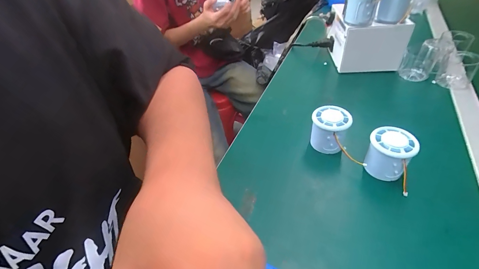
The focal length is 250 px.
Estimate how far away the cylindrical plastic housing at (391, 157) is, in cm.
35.7
